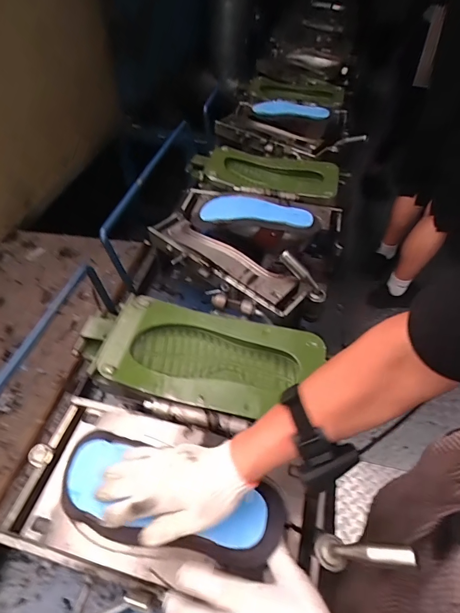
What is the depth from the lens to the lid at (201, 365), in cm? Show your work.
Opposite edges: (82, 330), (303, 379)
True span across the view ≈ 36.7 cm
Span in pixels = √((303 − 82)² + (379 − 330)²) = 226 px
Focal length ≈ 370 px
Distance from the camera = focal length × true span ÷ span in pixels = 370 × 36.7 ÷ 226 = 60.1 cm
